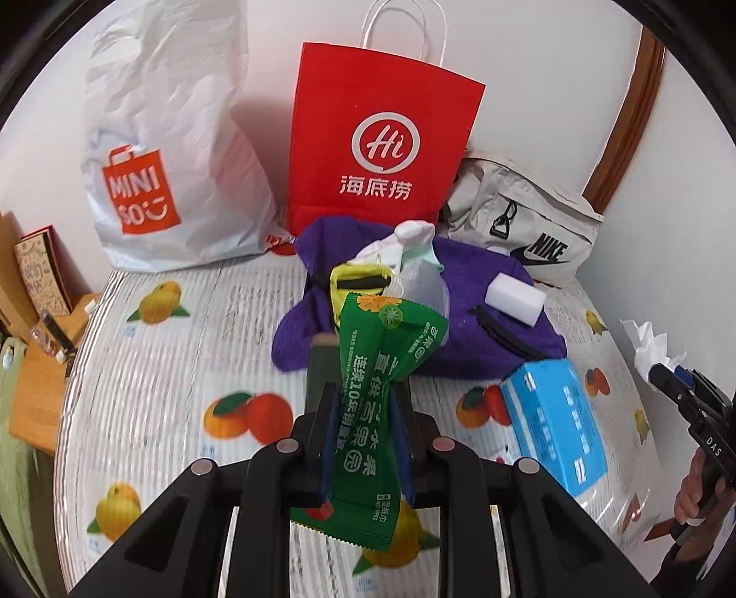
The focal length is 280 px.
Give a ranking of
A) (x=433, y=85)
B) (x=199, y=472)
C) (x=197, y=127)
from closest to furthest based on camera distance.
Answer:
1. (x=199, y=472)
2. (x=197, y=127)
3. (x=433, y=85)

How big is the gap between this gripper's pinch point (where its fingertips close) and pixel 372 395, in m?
0.01

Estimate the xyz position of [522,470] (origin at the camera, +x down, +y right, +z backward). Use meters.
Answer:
(0.042, 0.044, -0.061)

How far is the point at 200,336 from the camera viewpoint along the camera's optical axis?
0.26 m

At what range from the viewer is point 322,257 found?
339 millimetres

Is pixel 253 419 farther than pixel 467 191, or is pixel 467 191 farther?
pixel 467 191

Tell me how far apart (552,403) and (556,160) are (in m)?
0.55

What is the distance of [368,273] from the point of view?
1.003 ft

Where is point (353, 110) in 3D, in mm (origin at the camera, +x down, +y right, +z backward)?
(-235, -11, -255)

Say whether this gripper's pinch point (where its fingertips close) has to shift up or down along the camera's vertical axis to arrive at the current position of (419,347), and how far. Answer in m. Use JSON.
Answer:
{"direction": "up", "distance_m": 0.022}

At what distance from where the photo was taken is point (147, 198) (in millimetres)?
197

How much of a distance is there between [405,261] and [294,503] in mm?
331

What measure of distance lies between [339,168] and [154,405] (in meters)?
0.34

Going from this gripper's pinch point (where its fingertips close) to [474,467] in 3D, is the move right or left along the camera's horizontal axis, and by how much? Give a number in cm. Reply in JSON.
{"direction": "right", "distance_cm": 3.1}

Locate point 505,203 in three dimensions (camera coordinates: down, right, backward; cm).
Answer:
(-17.9, 22.0, -36.9)

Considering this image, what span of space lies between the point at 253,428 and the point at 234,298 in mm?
152

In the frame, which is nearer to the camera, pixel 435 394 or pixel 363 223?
pixel 435 394

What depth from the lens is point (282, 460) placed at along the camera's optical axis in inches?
2.76

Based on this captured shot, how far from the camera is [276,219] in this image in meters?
0.37

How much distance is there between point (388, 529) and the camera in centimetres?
9.4

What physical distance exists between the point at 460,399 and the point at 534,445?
0.10m

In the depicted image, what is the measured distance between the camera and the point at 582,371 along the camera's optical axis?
0.34 meters

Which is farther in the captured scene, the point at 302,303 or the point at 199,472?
the point at 302,303

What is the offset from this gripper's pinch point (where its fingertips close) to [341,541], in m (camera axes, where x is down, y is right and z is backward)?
(0.144, -0.017, -0.045)

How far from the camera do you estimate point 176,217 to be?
22.8cm

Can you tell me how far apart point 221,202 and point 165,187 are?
6.4cm

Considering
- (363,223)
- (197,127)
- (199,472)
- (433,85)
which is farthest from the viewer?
(363,223)
